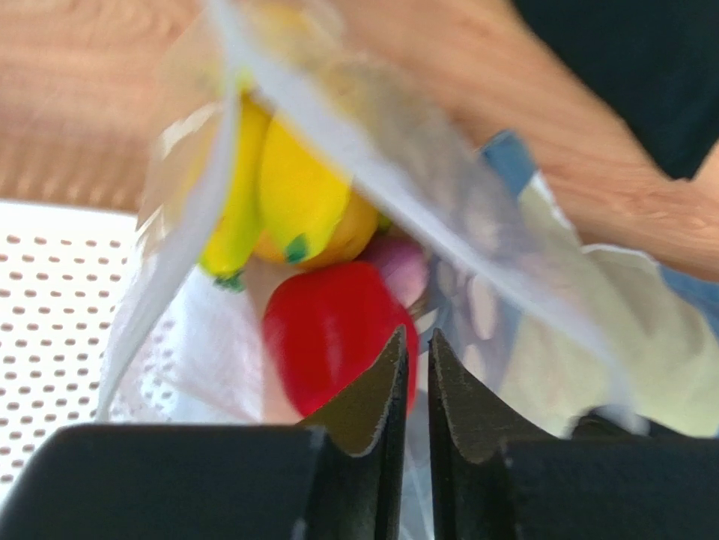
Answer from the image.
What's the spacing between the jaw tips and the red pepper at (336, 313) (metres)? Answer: Around 0.102 metres, I'd say.
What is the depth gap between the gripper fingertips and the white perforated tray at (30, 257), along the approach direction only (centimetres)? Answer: Around 10.0 centimetres to go.
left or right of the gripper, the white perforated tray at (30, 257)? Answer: For the white perforated tray at (30, 257), it's left.
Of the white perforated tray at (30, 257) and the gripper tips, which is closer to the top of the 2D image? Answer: The white perforated tray at (30, 257) is closer to the top edge than the gripper tips.
